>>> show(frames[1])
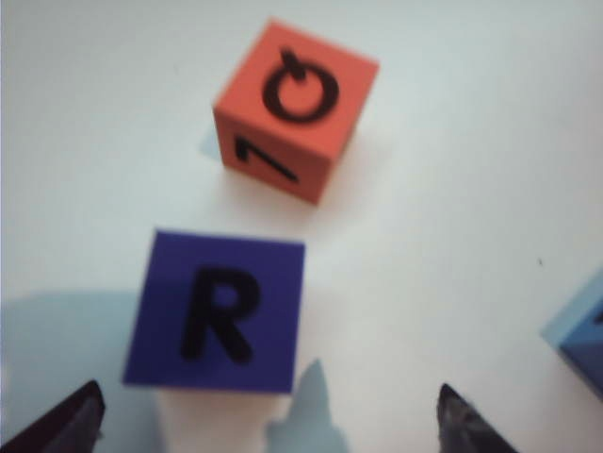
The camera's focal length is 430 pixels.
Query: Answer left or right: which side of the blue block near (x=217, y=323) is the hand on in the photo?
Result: right
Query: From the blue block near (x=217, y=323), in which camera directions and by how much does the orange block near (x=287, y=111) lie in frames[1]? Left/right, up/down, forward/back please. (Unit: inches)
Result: right: 0.8 inches, up: 2.9 inches, forward: 1.2 inches
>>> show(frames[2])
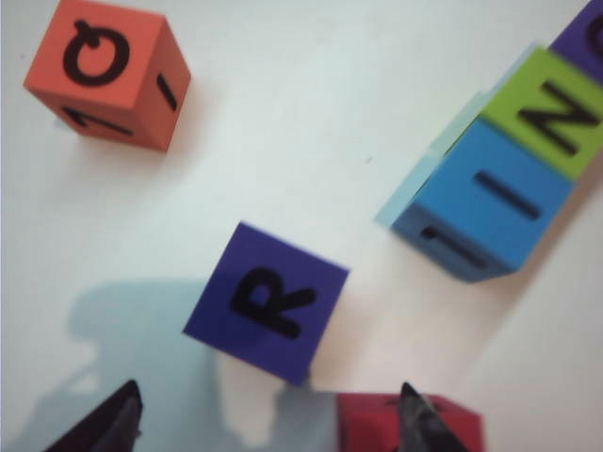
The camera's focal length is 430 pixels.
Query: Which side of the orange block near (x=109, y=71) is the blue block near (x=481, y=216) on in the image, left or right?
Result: right
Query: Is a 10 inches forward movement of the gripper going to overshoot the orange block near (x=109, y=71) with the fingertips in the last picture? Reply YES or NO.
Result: YES
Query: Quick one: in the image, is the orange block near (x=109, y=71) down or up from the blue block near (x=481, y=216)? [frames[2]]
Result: up
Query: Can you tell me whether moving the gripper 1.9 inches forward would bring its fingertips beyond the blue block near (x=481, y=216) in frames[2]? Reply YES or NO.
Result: NO
